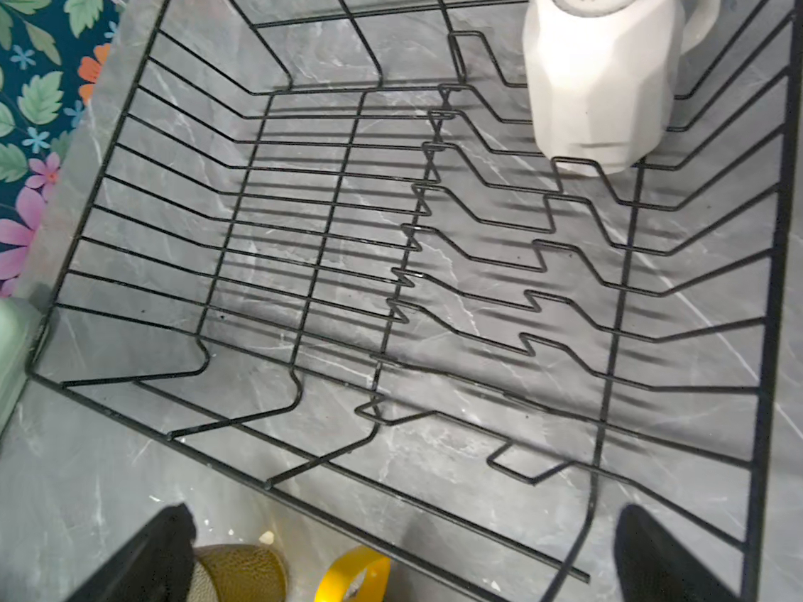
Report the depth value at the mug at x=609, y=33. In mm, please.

212

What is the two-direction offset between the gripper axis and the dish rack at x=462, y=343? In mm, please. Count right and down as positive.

(50, 119)

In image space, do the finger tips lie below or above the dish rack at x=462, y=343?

below

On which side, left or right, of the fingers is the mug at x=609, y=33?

right

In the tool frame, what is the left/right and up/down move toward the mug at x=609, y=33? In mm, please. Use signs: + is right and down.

(96, -75)

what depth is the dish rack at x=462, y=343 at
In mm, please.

343

